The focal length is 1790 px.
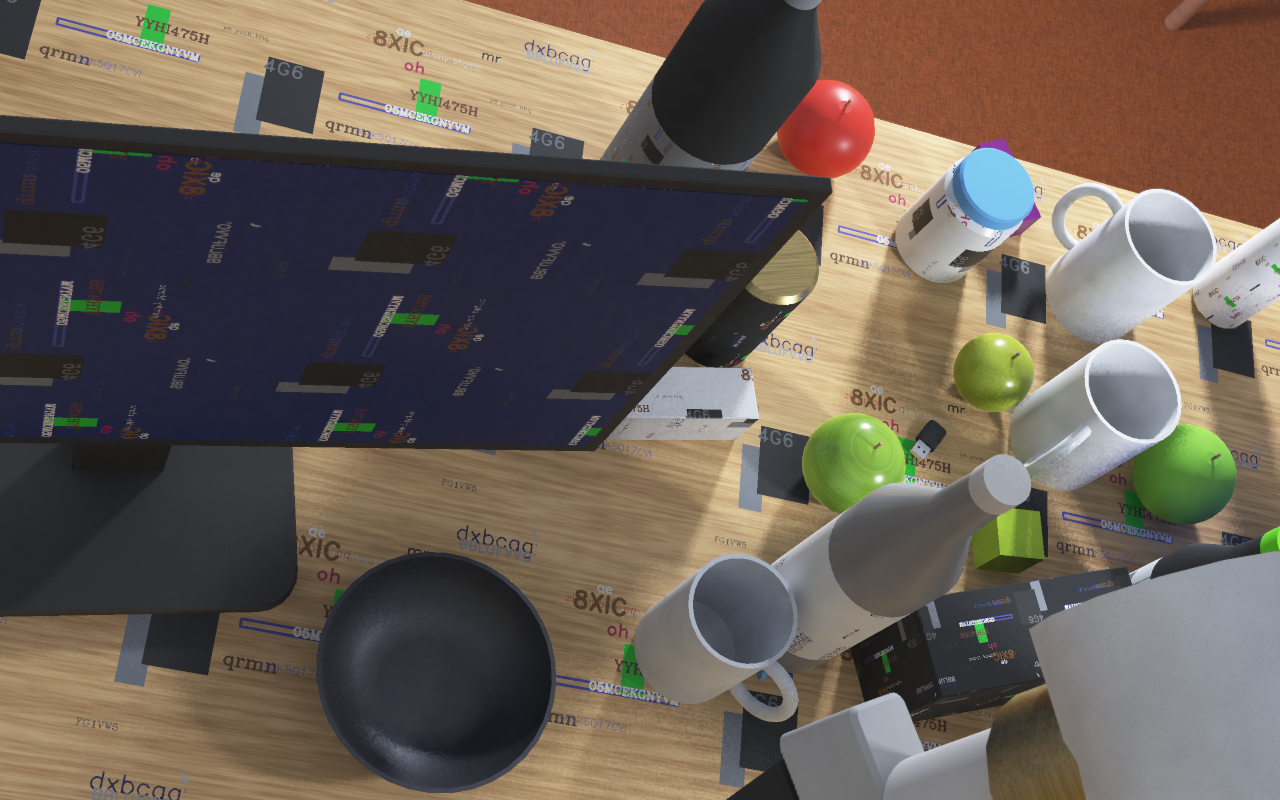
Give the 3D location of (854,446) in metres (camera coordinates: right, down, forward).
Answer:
(0.150, 0.032, 1.245)

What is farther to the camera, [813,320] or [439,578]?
[813,320]

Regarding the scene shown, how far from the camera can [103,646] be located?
108.6 cm

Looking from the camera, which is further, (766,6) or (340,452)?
(340,452)

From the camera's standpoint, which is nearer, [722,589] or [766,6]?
[766,6]

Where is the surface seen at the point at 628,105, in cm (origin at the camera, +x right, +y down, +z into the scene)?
(-0.9, -22.6, 136.8)

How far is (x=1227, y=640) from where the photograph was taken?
583mm

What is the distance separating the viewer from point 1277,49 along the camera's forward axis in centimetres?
298.6

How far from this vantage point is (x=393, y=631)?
3.762 ft

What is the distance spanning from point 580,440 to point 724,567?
127 millimetres

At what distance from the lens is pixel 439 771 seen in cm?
111.0

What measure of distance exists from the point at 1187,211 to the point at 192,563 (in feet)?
2.594

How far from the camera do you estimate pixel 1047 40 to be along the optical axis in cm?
281.3

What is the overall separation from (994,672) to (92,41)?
2.455ft

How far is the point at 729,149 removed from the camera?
116.6 centimetres

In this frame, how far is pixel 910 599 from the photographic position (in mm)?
1073

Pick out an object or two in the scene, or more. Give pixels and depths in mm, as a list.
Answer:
- jar [964, 215]: 1324 mm
- mug [1113, 271]: 1362 mm

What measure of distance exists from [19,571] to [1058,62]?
210.9cm
